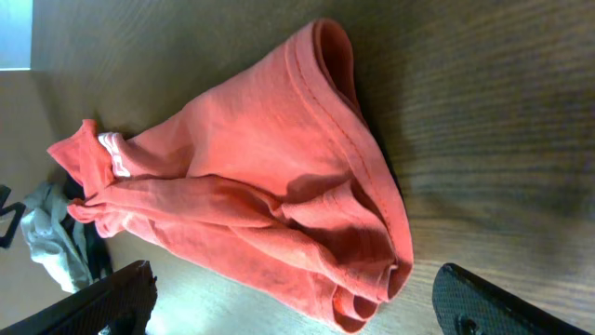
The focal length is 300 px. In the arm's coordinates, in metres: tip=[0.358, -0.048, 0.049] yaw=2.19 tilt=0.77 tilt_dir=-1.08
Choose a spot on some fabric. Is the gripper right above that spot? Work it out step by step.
Fabric: pixel (251, 185)
Going straight down, the gripper lands at: (375, 221)
Offset right in the image ≈ -0.086 m
Offset up in the image ≈ -0.010 m (as if seen from straight overhead; perspective puts the point's pixel above the landing spot)
Image right, in the arm's axes = (cos(yaw), sin(yaw)) = (cos(2.19), sin(2.19)) = (-0.580, 0.814)
Image up, in the arm's axes = (-sin(yaw), cos(yaw)) = (-0.814, -0.580)
Move = offset right * image right + offset up * image up = -0.086 * (-0.580, 0.814) + (-0.010) * (-0.814, -0.580) = (0.058, -0.064) m
Goal = tip + move = (0.358, -0.048) + (0.058, -0.064) = (0.416, -0.112) m
Distance to move = sqrt(0.058^2 + (-0.064)^2) = 0.086 m
Lined up (within 0.02 m)? 0.086 >= 0.02, so no
